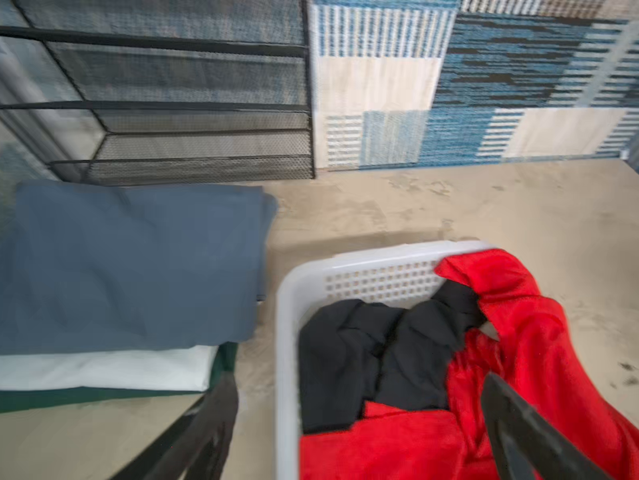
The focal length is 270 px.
Hey, quick one: is the grey t-shirt seen at [127, 266] or the black t-shirt seen at [376, 353] farther from the gripper's fingertips? the grey t-shirt
Of the white basket seen at [287, 332] and the red t-shirt seen at [530, 332], which one is farther from the gripper's fingertips? the red t-shirt
